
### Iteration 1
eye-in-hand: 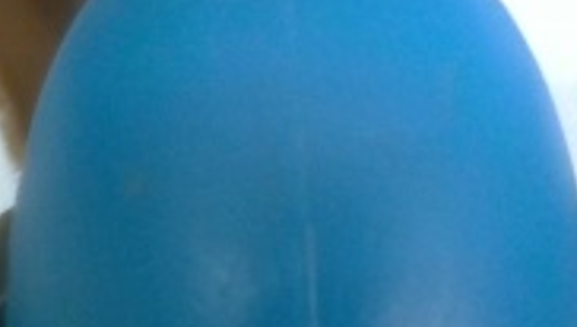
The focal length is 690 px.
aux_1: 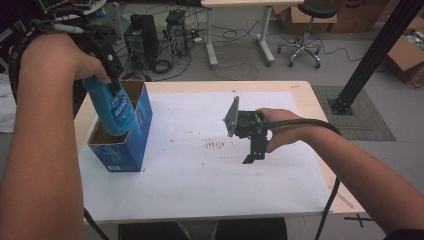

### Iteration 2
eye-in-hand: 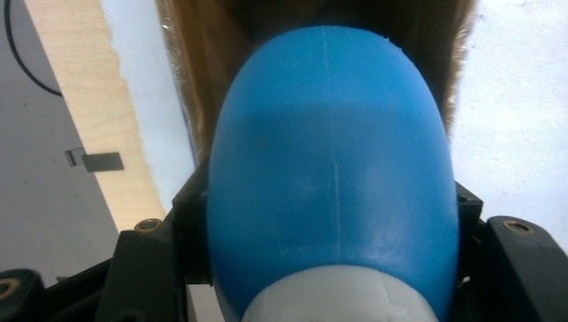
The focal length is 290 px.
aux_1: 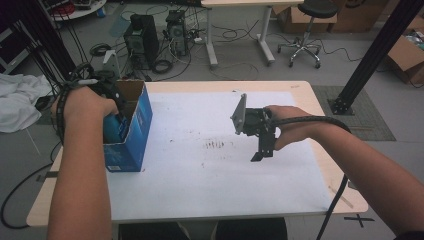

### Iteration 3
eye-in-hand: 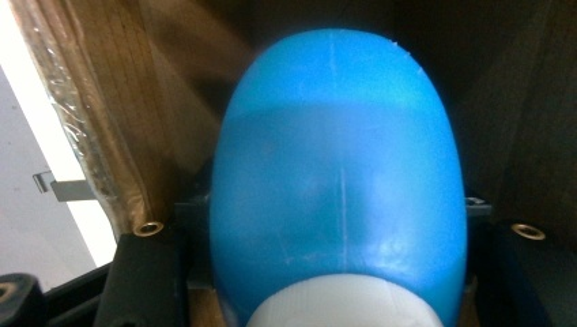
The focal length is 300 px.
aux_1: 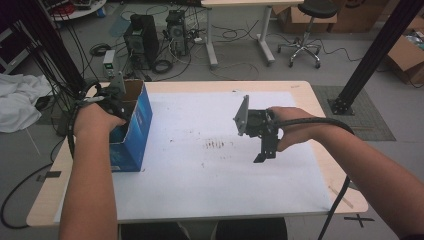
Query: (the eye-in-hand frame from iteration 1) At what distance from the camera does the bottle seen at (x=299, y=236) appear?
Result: 2.6 in.
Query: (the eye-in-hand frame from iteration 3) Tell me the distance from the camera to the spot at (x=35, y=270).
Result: 48.8 in.
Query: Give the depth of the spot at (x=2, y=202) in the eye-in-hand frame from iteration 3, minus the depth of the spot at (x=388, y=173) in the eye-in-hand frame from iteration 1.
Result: 41.1 in.
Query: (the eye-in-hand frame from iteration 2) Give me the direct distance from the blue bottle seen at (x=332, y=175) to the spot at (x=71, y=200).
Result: 54.9 in.
